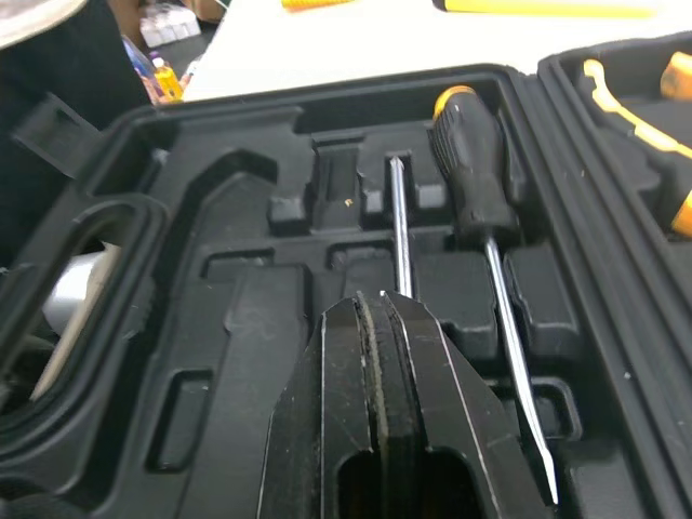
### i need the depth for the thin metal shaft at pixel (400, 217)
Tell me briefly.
Looks like 5.8 inches.

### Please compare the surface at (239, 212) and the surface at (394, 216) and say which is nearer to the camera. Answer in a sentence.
The surface at (394, 216) is in front.

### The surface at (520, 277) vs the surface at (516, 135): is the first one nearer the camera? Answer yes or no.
yes

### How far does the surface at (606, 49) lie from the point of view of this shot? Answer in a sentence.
Its depth is about 7.0 inches.

